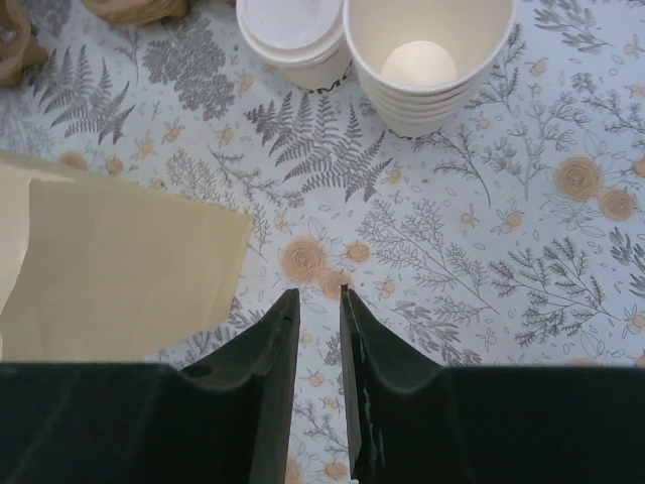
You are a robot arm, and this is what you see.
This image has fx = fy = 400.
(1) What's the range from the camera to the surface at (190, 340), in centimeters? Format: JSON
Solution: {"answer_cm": 42.3}
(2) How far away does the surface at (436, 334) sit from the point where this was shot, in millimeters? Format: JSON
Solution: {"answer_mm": 378}
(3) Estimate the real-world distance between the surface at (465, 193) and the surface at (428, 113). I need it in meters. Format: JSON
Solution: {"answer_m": 0.138}
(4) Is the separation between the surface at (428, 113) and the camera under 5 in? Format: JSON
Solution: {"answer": false}
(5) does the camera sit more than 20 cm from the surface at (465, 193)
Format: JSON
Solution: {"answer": true}
